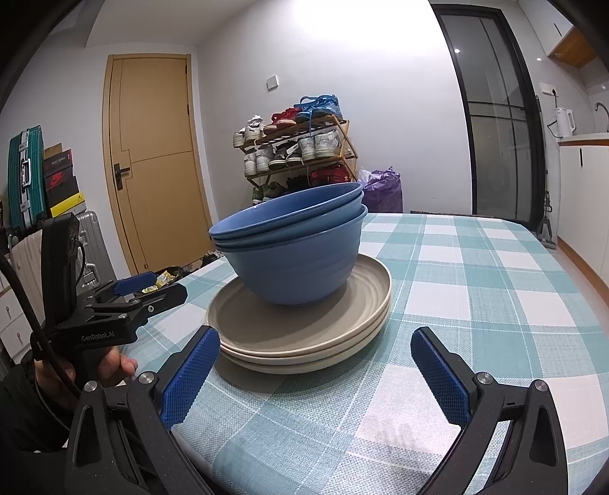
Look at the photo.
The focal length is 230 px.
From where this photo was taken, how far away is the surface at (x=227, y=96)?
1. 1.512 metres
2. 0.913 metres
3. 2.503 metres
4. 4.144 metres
1
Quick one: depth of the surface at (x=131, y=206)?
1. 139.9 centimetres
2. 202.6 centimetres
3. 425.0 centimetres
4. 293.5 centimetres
1
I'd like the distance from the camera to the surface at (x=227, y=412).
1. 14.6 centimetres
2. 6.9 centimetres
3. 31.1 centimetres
1
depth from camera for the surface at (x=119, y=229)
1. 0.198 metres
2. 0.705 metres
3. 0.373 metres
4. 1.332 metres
4
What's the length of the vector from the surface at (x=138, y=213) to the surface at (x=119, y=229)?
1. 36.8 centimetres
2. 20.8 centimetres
2
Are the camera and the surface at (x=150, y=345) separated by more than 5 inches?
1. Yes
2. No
1
